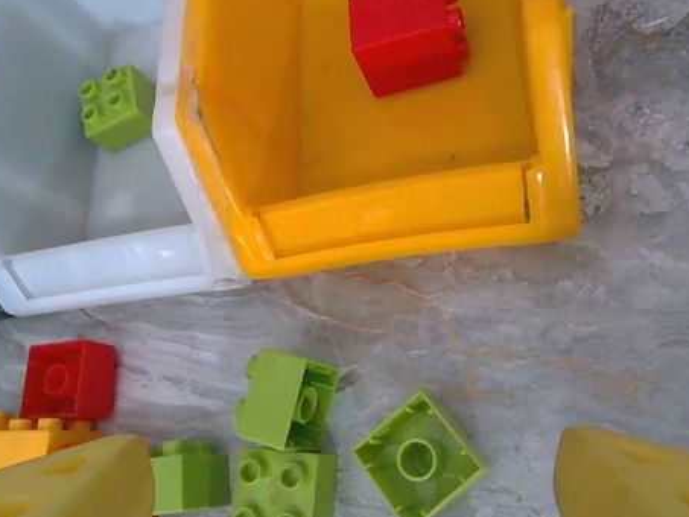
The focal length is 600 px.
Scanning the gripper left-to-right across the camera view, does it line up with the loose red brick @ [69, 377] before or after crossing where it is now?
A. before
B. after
A. before
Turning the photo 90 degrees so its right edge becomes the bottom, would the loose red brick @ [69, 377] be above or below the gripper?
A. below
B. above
B. above
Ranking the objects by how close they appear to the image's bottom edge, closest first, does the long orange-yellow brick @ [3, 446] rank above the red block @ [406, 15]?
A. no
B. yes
B. yes
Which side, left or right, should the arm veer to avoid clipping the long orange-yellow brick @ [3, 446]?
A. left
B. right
B. right
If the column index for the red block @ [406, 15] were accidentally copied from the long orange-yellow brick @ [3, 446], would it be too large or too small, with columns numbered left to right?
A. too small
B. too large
A. too small
